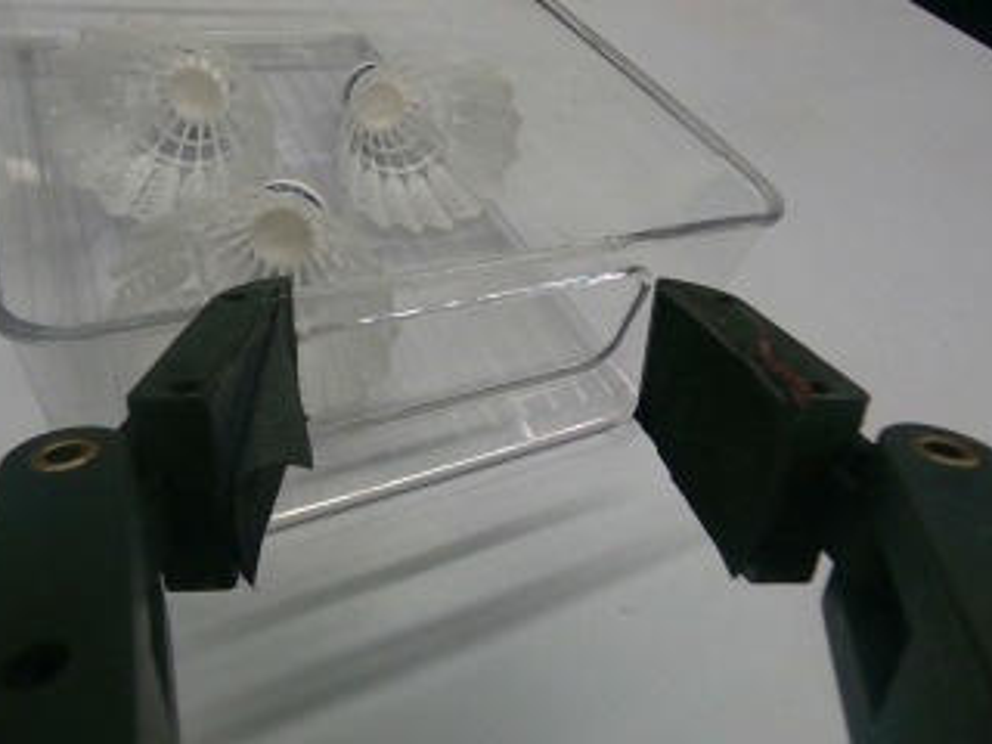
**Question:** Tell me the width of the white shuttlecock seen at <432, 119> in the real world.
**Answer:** approx. 6.4 centimetres

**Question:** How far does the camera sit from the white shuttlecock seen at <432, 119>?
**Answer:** approx. 24.5 centimetres

